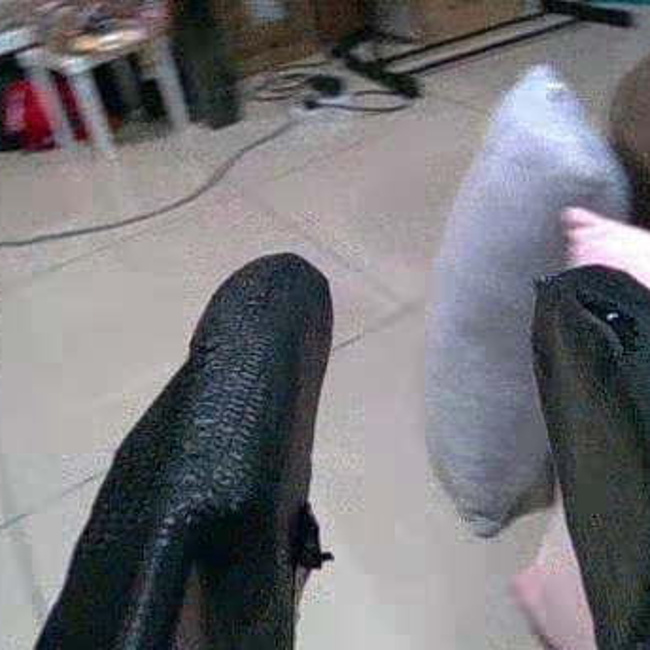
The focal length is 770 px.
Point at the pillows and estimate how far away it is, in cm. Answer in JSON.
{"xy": [505, 282], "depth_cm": 65.8}
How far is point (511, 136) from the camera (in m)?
0.671
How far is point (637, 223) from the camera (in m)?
0.645
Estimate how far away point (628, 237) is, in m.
0.530
